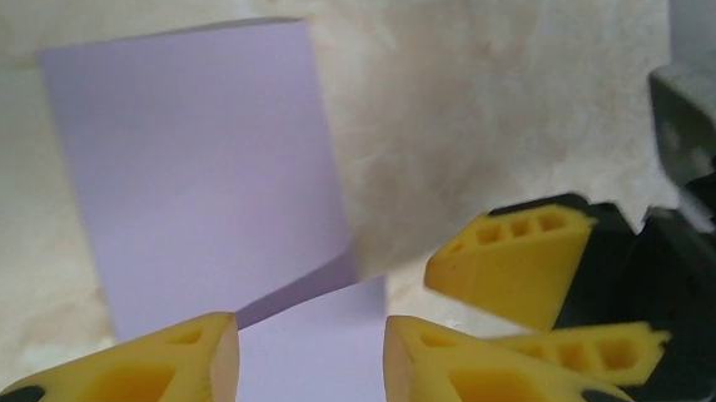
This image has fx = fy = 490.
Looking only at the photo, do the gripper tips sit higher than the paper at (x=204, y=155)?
no
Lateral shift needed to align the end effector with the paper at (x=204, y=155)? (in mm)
36 to the left
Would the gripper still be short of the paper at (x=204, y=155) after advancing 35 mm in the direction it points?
yes
